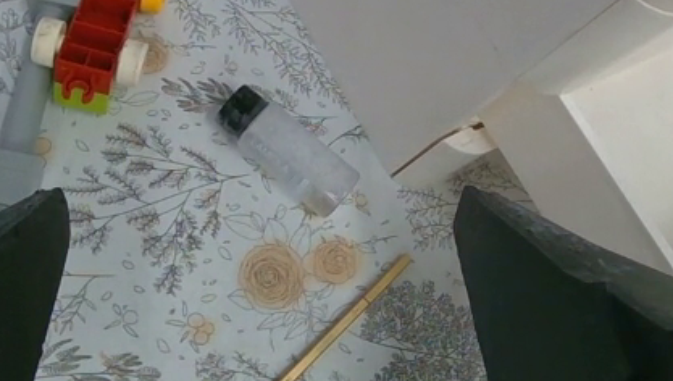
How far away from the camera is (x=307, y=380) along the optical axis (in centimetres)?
40.9

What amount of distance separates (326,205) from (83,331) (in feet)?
0.504

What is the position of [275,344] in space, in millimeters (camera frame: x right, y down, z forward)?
(-36, 88, 408)

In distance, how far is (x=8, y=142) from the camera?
370mm

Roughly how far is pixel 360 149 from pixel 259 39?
0.328ft

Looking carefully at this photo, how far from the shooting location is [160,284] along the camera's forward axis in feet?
1.303

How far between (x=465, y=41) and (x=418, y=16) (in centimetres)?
3.4

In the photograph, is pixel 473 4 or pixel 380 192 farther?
pixel 380 192

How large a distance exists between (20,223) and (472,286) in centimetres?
8.7

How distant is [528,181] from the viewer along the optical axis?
1.245 ft

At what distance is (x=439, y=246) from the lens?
18.01 inches

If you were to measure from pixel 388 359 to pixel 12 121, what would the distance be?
258 millimetres

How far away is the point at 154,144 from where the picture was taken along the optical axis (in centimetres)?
41.7

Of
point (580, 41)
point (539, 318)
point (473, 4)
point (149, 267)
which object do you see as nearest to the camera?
point (539, 318)

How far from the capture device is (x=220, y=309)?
0.404 metres

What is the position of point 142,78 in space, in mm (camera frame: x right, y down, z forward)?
(-123, -71, 426)

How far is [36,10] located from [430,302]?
0.300 m

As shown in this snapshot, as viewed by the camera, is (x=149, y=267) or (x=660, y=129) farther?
(x=660, y=129)

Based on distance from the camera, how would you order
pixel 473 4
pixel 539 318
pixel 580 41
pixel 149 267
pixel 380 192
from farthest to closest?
pixel 380 192, pixel 149 267, pixel 473 4, pixel 580 41, pixel 539 318

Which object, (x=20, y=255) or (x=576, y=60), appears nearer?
(x=20, y=255)

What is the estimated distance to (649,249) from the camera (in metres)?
0.327

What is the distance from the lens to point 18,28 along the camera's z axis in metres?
0.409

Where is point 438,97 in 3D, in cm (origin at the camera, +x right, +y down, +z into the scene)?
(5.4, -5.0, 37.6)
